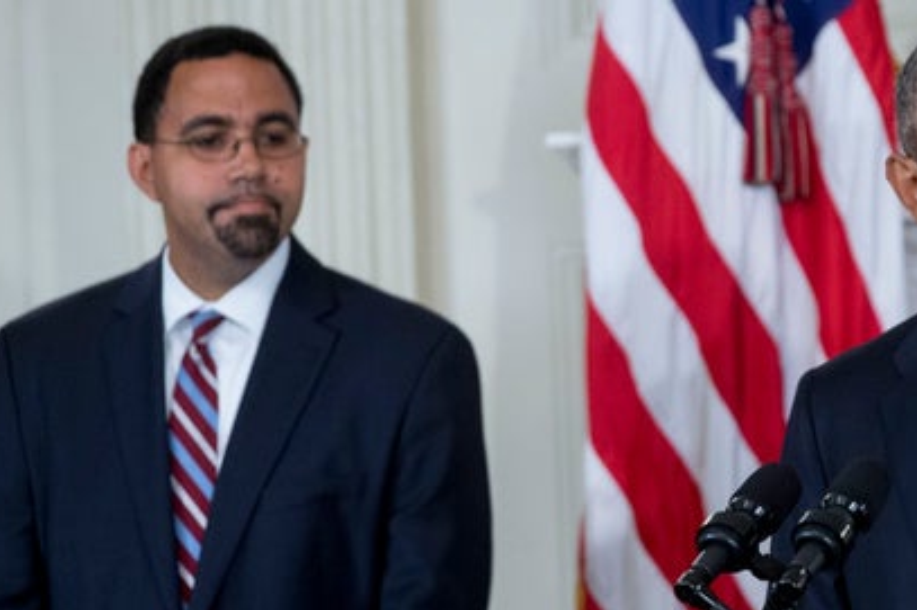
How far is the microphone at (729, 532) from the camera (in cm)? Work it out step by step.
Edges: (798, 478), (679, 600)
Actual size across the view ≈ 11.0 cm
Size in pixels = sqrt((798 - 679)^2 + (600 - 478)^2) = 170 px
Focal length ≈ 6170 px
Distance from the camera = focal length * actual size / size in pixels = 6170 * 11.0 / 170 = 399.2 cm
